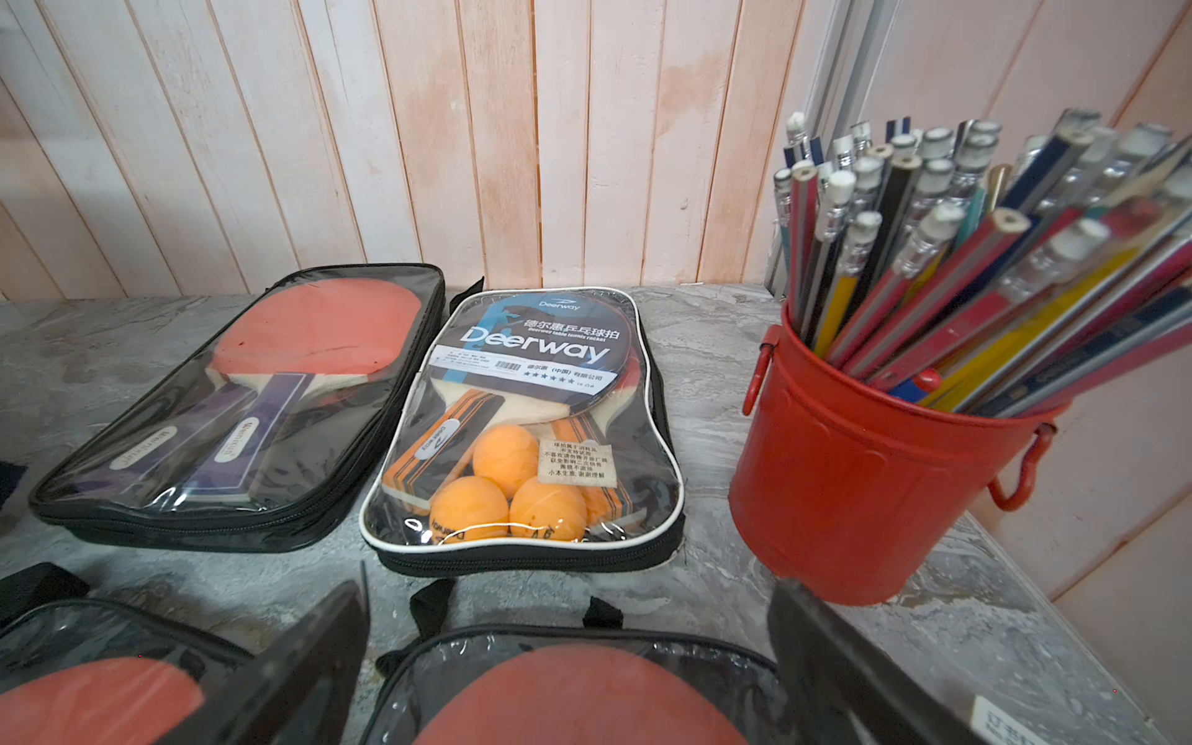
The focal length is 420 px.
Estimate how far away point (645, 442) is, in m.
0.252
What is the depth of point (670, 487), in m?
0.224
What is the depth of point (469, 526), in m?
0.206
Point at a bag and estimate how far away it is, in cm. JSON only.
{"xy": [233, 461], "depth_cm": 24.0}
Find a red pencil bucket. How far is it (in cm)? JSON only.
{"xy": [863, 472], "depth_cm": 16.1}
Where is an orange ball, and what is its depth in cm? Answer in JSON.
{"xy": [548, 510], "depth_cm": 20.7}
